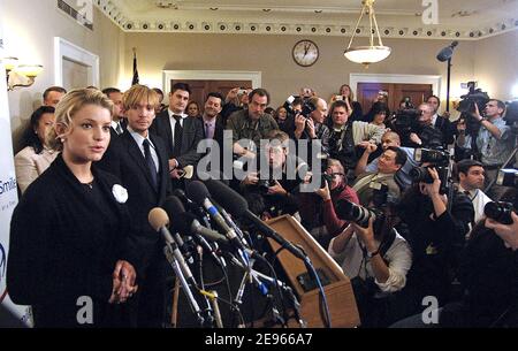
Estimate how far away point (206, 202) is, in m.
1.017
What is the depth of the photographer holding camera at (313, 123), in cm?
310.2
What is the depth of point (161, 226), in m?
0.972
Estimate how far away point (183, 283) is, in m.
0.881
